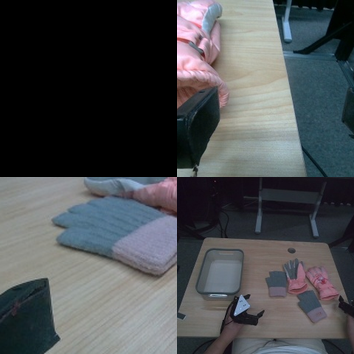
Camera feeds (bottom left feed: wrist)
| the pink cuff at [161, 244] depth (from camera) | 21.1cm |
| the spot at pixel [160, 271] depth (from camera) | 19.5cm |
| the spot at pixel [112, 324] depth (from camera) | 16.7cm |
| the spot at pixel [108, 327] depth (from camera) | 16.5cm |
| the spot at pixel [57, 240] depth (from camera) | 26.3cm |
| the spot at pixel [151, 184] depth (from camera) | 28.4cm |
